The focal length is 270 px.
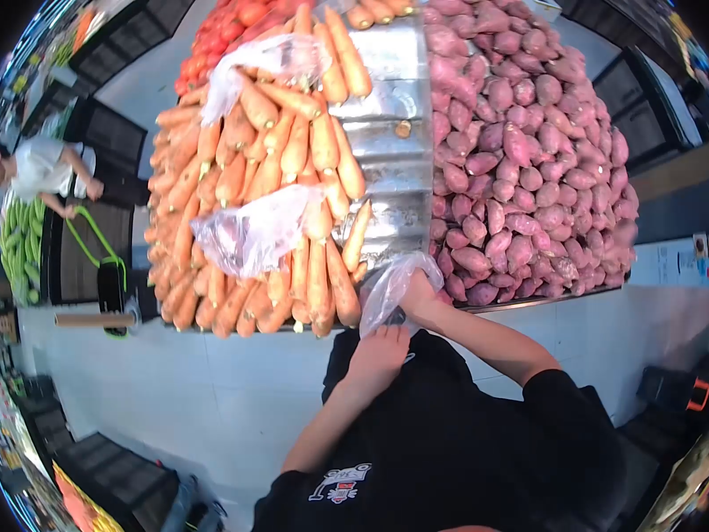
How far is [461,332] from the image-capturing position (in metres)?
0.466

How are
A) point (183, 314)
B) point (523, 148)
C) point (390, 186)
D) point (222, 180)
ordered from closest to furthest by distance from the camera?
point (523, 148)
point (222, 180)
point (390, 186)
point (183, 314)

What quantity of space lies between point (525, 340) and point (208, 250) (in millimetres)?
600

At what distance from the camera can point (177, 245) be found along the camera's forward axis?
523 mm

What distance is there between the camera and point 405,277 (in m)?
0.504

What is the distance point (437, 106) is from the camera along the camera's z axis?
0.433 meters

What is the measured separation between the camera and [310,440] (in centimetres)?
37.9

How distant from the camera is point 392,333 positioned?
47.8 cm

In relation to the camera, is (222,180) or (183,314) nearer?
(222,180)

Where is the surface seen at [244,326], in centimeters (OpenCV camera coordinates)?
(-25.8, 13.9, 59.3)

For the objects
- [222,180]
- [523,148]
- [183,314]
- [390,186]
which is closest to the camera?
[523,148]

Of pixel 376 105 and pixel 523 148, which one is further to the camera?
pixel 376 105

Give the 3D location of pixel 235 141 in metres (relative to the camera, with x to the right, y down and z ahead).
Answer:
(-0.207, -0.219, 0.408)

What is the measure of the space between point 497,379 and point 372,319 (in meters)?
0.276

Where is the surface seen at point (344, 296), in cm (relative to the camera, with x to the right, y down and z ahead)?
(-2.0, 6.4, 57.4)

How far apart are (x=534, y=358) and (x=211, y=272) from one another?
0.678 meters

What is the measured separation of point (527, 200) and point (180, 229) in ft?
2.423

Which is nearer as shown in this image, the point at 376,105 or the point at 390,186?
the point at 376,105

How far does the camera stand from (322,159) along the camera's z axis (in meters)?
0.453

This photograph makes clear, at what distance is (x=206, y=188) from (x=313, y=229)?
0.786ft

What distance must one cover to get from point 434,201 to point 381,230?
0.137 metres

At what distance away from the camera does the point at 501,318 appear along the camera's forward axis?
2.014 metres

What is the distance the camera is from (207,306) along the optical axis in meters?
0.597
